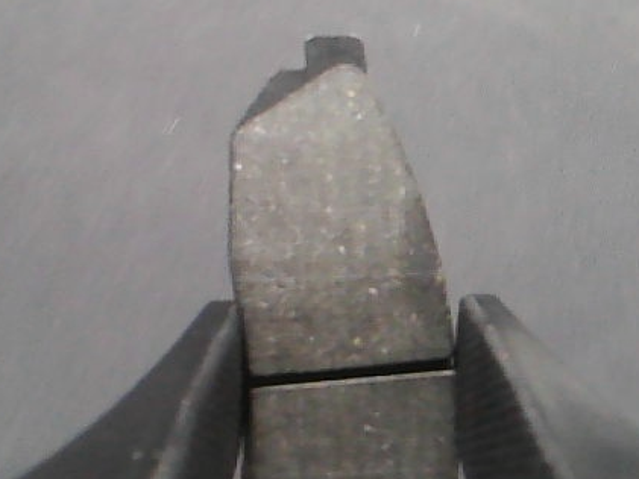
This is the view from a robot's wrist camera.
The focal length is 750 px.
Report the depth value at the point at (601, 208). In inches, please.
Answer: 16.0in
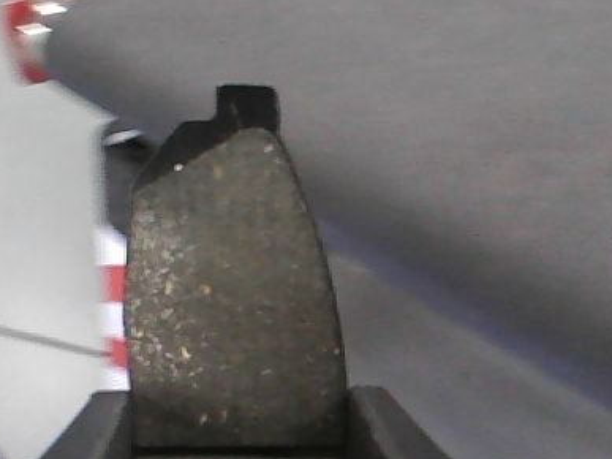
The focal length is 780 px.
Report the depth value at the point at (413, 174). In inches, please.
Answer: 21.9in
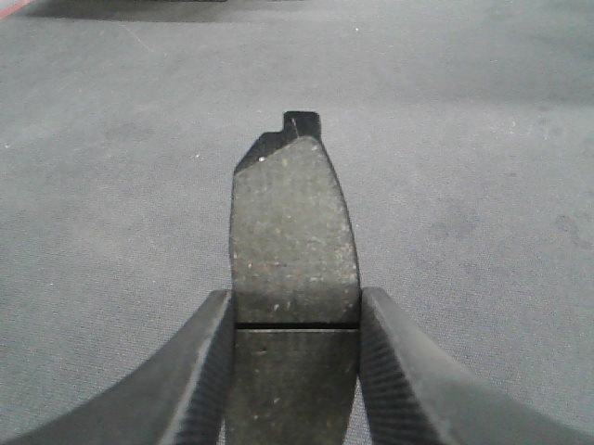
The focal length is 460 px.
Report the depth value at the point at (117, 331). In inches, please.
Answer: 15.5in
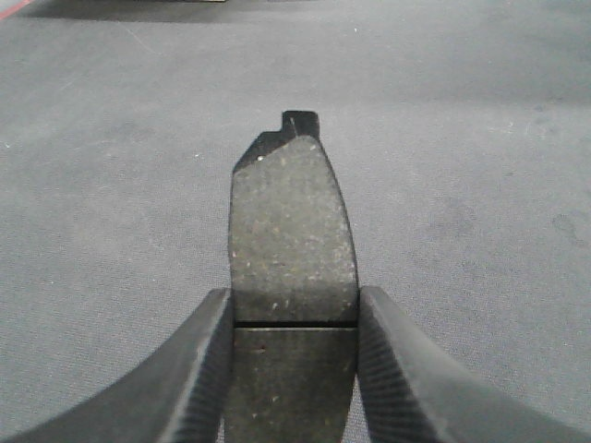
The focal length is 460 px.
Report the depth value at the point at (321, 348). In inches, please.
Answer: 4.7in
